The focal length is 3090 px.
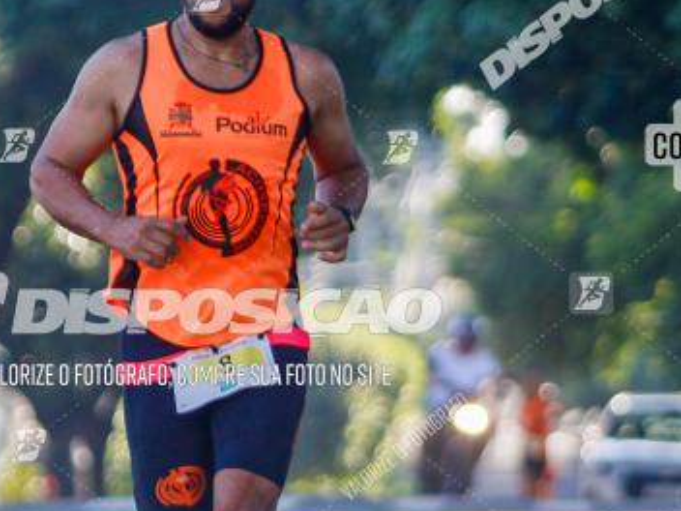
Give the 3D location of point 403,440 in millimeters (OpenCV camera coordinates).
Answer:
(1231, 3615, 60559)

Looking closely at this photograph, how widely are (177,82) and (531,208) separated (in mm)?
64348

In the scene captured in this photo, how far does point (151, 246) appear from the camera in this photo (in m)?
6.81

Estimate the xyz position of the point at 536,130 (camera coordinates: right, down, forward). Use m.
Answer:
(1.83, -1.16, 28.98)

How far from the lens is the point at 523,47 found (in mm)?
26103

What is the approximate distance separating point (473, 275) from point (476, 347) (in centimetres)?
4671

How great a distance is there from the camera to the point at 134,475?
7.31m

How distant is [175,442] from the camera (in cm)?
716

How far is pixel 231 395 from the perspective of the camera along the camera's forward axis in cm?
706

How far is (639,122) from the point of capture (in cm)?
2847

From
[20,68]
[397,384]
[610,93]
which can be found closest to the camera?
[610,93]

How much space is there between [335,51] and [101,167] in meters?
7.59

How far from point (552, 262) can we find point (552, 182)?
3.17 m

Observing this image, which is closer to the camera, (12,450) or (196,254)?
(196,254)

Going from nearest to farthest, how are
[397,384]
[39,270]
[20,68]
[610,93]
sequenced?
[610,93], [20,68], [39,270], [397,384]

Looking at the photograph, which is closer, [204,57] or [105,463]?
[204,57]

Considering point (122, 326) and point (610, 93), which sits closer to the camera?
point (122, 326)

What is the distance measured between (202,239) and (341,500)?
23.2 metres

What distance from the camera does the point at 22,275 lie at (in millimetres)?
46443

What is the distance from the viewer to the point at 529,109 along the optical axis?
28729 millimetres

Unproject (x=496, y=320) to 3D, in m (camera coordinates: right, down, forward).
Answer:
(3.59, 1.50, 71.64)

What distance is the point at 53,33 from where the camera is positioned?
125ft

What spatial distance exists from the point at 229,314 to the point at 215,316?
3 centimetres
